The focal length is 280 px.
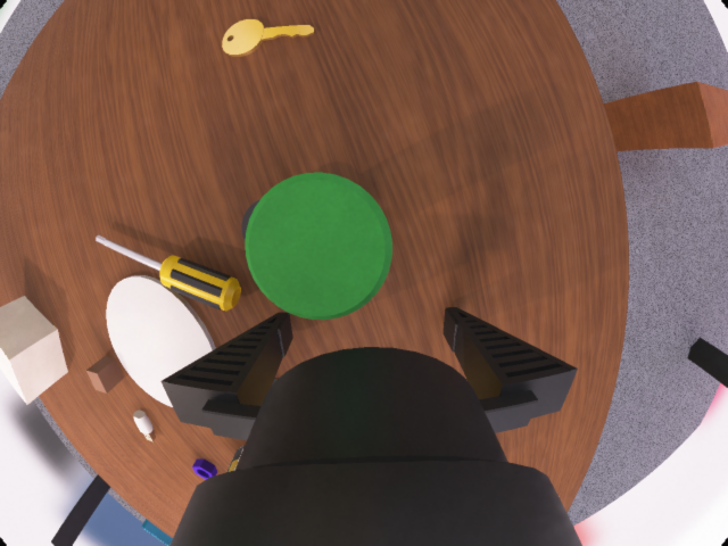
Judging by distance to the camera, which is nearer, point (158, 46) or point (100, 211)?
point (158, 46)

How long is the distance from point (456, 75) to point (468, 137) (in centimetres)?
3.2

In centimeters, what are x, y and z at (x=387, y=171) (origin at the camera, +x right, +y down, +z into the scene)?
(1.0, -4.5, 11.7)

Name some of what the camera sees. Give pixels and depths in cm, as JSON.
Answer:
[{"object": "nut", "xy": [206, 466], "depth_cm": 17.1}, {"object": "block", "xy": [105, 374], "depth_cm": 13.6}, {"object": "key", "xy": [256, 34], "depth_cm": 9.4}, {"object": "screwdriver", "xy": [189, 278], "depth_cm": 11.4}, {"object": "plug", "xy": [145, 424], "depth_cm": 15.7}, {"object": "coaster", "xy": [154, 332], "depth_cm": 13.8}]

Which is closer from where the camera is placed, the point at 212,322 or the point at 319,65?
the point at 319,65

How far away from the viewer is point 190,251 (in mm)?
128

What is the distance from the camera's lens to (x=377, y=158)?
4.55 inches

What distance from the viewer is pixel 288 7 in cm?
9.2

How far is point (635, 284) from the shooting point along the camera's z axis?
36.40 inches

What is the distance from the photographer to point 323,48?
100mm

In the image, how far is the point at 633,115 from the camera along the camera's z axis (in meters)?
0.578

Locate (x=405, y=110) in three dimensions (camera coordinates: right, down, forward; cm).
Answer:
(1.8, -7.2, 10.9)

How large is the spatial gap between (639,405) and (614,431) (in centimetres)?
27.7

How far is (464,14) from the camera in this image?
0.302ft

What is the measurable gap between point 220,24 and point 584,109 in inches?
8.06

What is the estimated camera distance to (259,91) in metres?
0.106

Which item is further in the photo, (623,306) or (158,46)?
(623,306)

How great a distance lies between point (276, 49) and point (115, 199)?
0.128 meters
